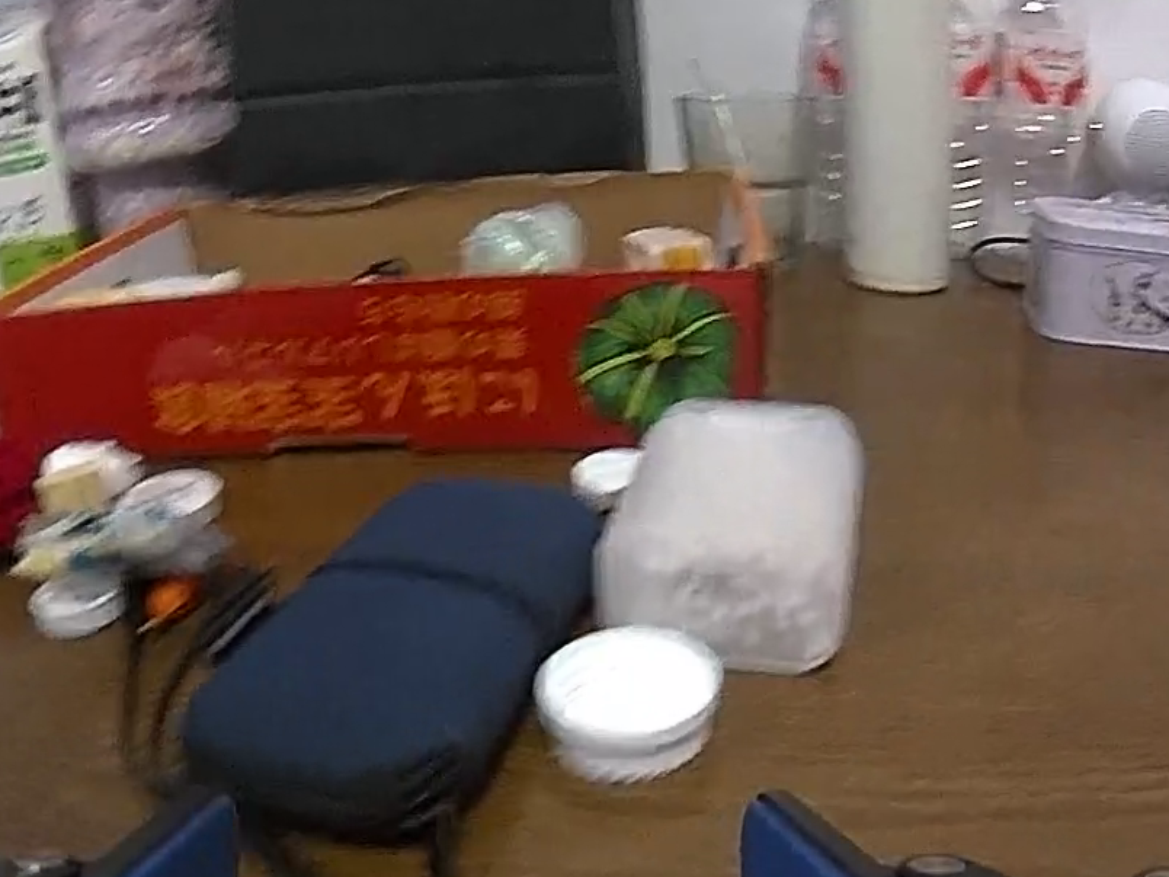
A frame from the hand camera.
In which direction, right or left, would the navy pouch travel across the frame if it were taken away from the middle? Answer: left
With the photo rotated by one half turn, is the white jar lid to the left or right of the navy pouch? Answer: left
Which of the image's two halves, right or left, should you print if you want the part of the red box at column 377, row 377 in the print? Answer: left
